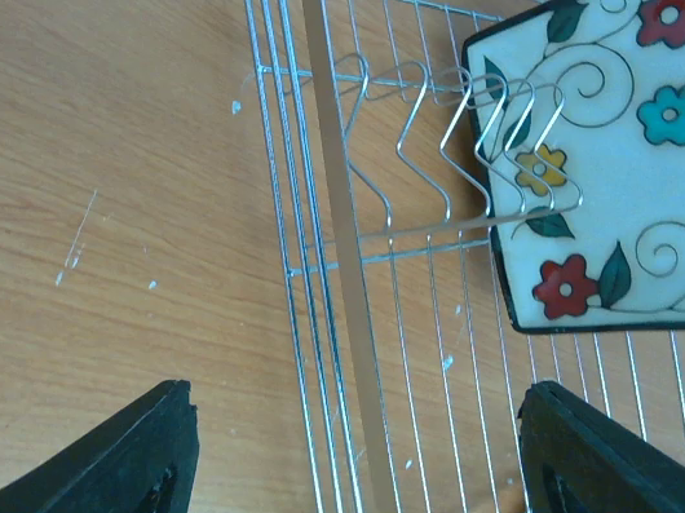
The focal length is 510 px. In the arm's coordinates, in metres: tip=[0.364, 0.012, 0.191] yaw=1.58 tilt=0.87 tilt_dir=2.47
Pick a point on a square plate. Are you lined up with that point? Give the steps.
Square plate: at (654, 52)
Where the gripper would land, going straight down: (134, 364)
Offset right in the picture ≈ 0.239 m
Offset up in the picture ≈ 0.175 m
Picture right, in the arm's axes = (cos(yaw), sin(yaw)) = (cos(1.58), sin(1.58)) = (-0.009, 1.000)
Picture up, in the arm's axes = (-sin(yaw), cos(yaw)) = (-1.000, -0.009)
Move = offset right * picture right + offset up * picture up = 0.239 * (-0.009, 1.000) + 0.175 * (-1.000, -0.009) = (-0.177, 0.237) m
New position = tip + move = (0.364, 0.012) + (-0.177, 0.237) = (0.187, 0.249) m
Distance to move = sqrt((-0.177)^2 + 0.237^2) = 0.296 m
Lined up (within 0.02 m)? 0.296 >= 0.02, so no
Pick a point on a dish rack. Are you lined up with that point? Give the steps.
Dish rack: at (412, 388)
Where the gripper would land, going straight down: (134, 364)
Offset right in the picture ≈ 0.176 m
Offset up in the picture ≈ -0.021 m
Picture right, in the arm's axes = (cos(yaw), sin(yaw)) = (cos(1.58), sin(1.58)) = (-0.009, 1.000)
Picture up, in the arm's axes = (-sin(yaw), cos(yaw)) = (-1.000, -0.009)
Move = offset right * picture right + offset up * picture up = 0.176 * (-0.009, 1.000) + (-0.021) * (-1.000, -0.009) = (0.019, 0.176) m
New position = tip + move = (0.364, 0.012) + (0.019, 0.176) = (0.383, 0.188) m
Distance to move = sqrt(0.019^2 + 0.176^2) = 0.177 m
Lined up (within 0.02 m)? 0.177 >= 0.02, so no
